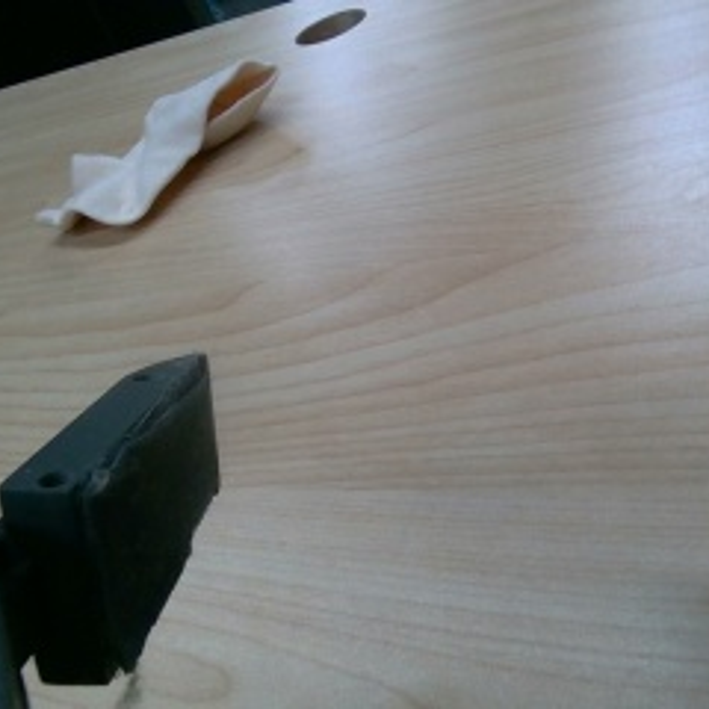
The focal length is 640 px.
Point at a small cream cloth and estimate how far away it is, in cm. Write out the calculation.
Position in the image: (196, 116)
Endpoints: (52, 223), (275, 74)
Span in the image = √((275 − 52)² + (223 − 74)²) = 268 px
Actual span ≈ 13.2 cm
Distance = focal length × actual span ÷ span in the image = 640 × 13.2 ÷ 268 = 31.5 cm
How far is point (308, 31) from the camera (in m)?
0.431
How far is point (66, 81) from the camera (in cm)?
55.4
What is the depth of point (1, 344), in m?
0.266
